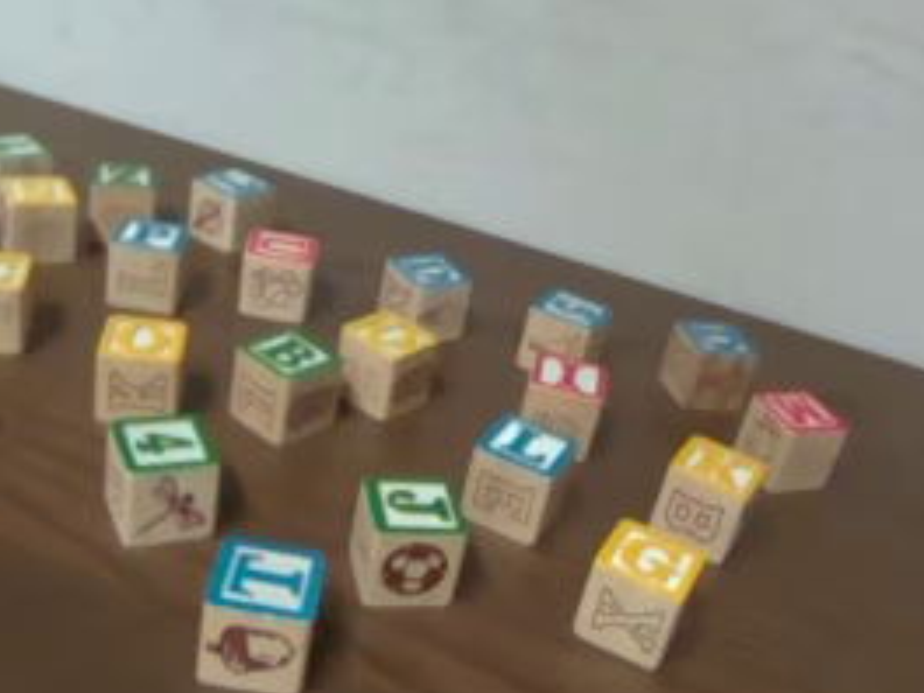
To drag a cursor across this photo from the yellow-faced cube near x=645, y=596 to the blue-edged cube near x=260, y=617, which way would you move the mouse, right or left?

Left.

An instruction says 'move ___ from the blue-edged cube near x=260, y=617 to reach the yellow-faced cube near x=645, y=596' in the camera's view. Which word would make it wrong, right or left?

Left.

